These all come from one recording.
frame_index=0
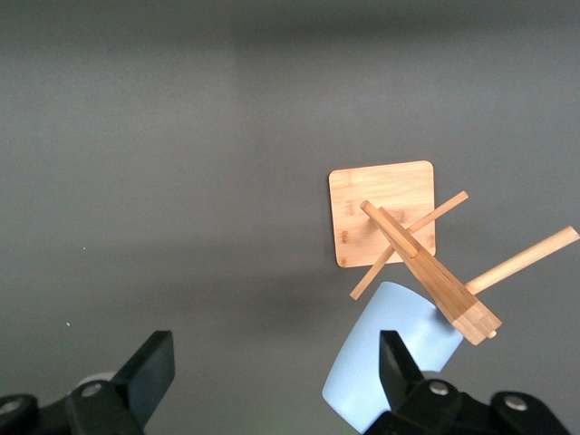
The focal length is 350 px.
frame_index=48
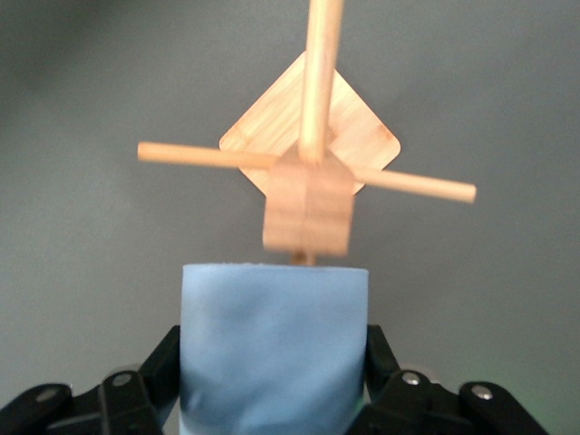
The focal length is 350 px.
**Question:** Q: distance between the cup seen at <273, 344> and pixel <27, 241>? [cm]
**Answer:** 51.1 centimeters

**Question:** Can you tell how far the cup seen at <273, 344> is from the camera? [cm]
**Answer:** 11.3 centimeters

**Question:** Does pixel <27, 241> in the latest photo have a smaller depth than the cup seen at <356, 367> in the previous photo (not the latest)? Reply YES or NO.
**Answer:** NO

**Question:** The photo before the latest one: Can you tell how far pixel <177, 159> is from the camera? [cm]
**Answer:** 56.2 centimeters

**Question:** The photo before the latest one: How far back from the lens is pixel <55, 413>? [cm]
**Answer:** 10.3 centimeters

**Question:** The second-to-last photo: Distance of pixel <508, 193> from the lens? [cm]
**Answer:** 55.6 centimeters

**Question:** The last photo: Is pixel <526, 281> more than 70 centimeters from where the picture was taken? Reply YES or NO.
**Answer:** NO

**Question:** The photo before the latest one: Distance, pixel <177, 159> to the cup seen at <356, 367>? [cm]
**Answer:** 43.0 centimeters

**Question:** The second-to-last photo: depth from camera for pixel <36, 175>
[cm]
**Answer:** 57.5 centimeters

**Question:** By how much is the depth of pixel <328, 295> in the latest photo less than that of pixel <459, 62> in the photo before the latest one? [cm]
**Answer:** 40.0 centimeters

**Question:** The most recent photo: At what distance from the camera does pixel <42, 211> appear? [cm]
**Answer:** 46.6 centimeters

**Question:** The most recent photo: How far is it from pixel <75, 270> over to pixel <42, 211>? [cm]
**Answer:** 9.0 centimeters

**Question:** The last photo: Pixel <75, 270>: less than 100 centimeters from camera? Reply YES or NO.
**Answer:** YES

